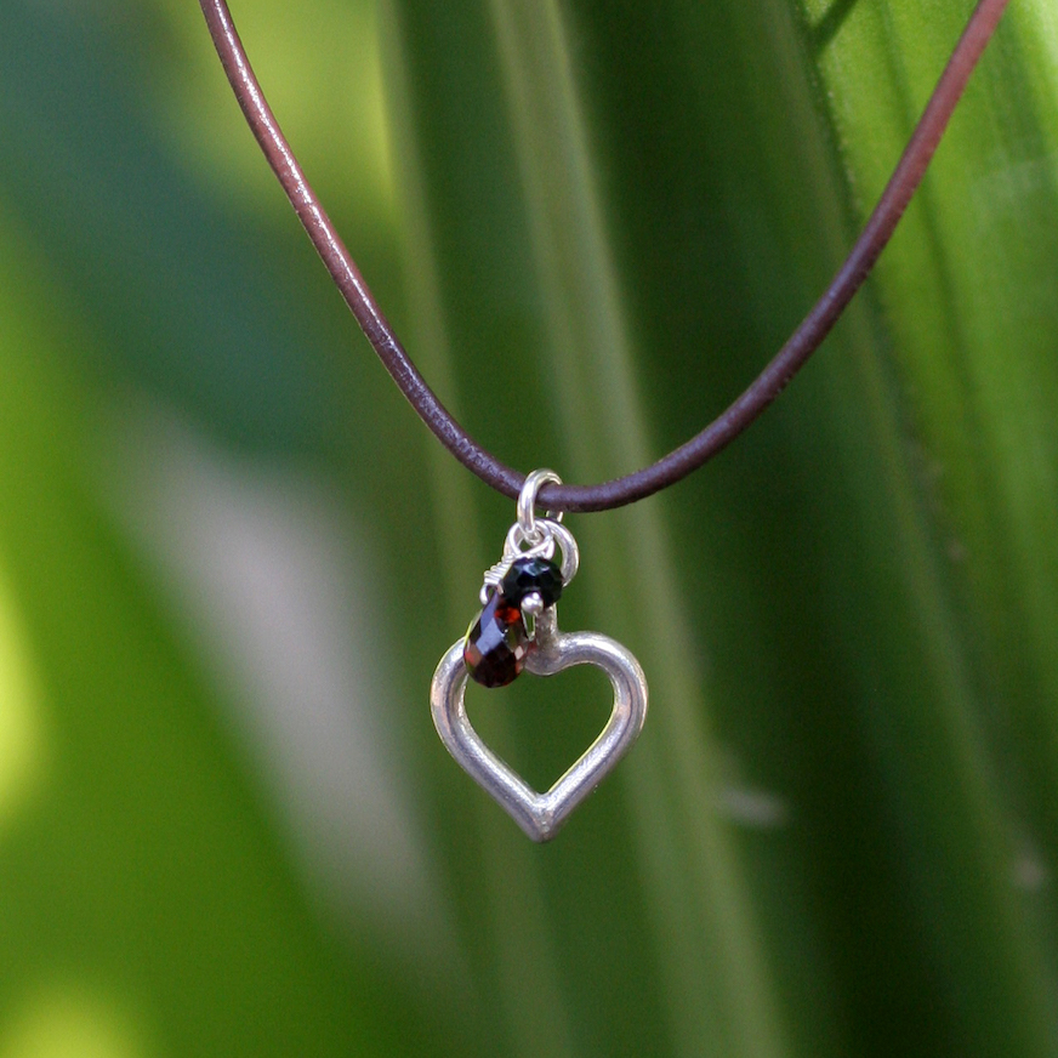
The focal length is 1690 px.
shallower of the dark bead seen at (496, 643) and the surface at (528, 212): The dark bead seen at (496, 643).
lens-to-surface at (249, 654) distance: 0.163 m.
the open heart pendant seen at (539, 653) observed depth: 0.125 m.
